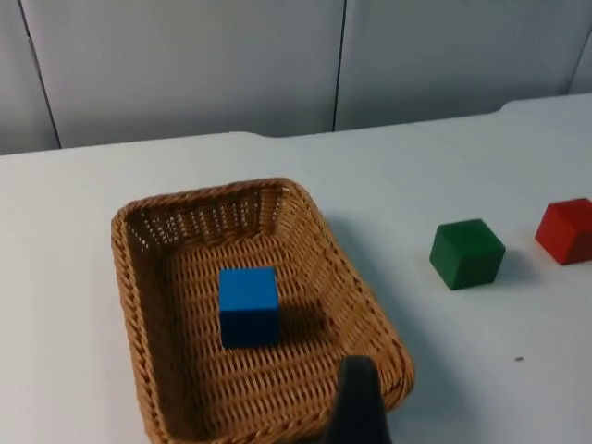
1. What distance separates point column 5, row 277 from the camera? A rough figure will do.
58 cm
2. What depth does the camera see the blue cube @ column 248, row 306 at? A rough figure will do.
47 cm
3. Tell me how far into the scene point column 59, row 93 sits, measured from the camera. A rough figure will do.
78 cm
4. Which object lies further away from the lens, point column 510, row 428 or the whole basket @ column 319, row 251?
the whole basket @ column 319, row 251
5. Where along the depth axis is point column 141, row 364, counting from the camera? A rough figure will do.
43 cm
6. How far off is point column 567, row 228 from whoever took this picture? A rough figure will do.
59 cm
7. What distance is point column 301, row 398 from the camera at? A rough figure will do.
47 cm
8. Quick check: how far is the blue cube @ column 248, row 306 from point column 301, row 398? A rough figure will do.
9 cm
